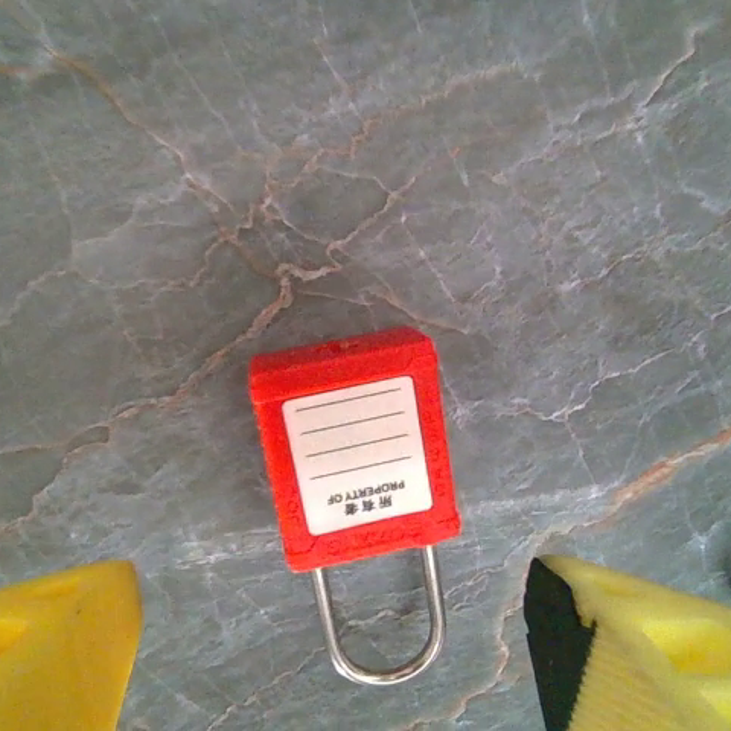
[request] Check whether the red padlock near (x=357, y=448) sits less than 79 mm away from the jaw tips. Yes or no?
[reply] Yes
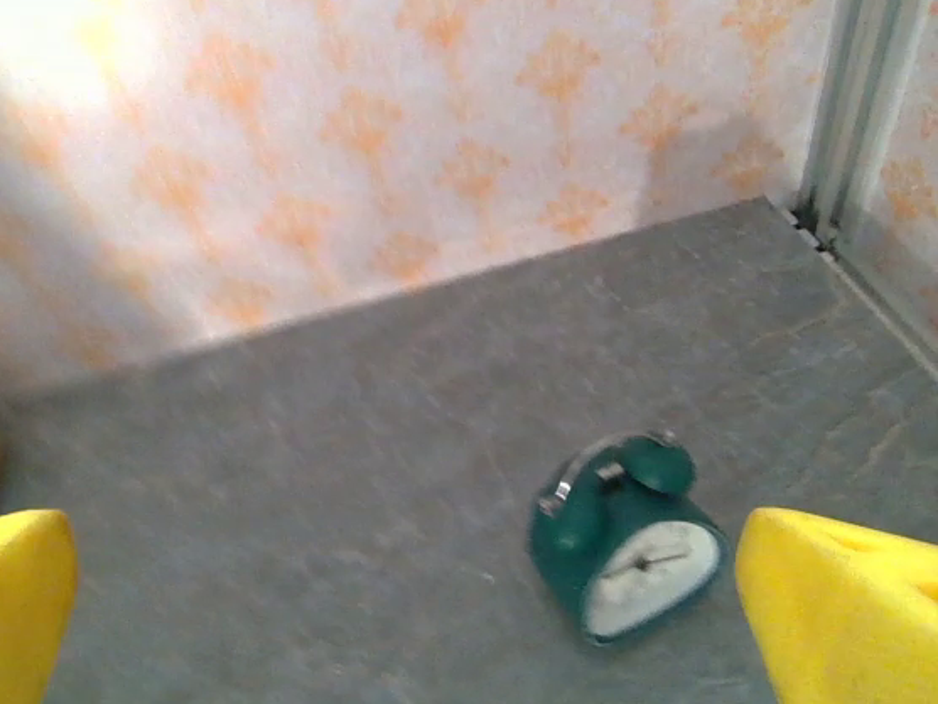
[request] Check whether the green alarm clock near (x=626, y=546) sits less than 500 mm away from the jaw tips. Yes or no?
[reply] Yes
